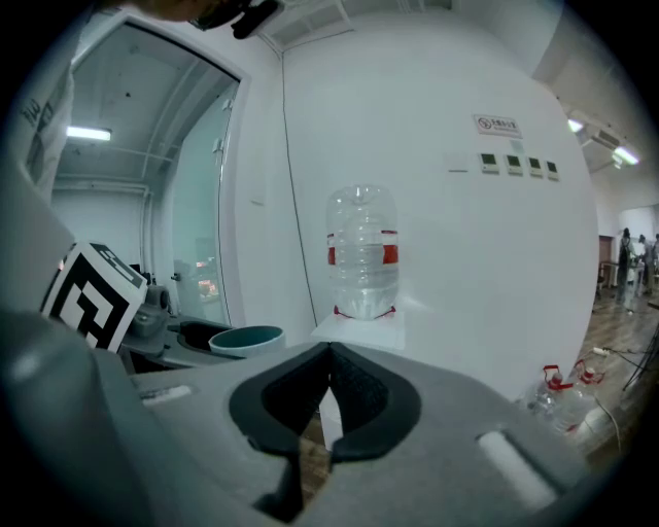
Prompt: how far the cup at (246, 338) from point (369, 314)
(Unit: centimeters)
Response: 42.2 centimeters.

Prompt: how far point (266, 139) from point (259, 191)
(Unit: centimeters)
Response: 39.7 centimeters.

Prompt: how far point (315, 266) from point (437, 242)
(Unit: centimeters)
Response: 56.4 centimeters.

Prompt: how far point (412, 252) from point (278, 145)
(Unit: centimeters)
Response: 98.5 centimeters.

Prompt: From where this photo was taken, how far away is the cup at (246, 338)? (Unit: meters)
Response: 0.174 meters.

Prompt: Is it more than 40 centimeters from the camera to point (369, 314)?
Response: Yes.

